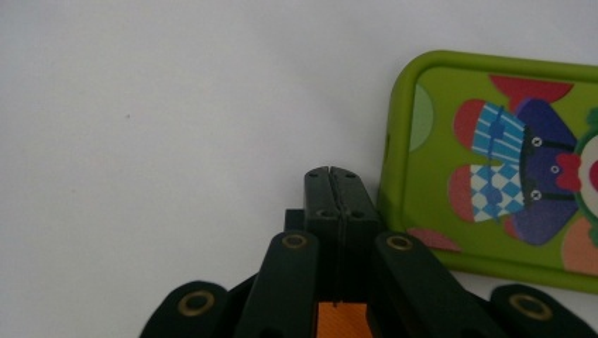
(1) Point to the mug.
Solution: not in frame
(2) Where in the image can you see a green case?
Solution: column 494, row 169
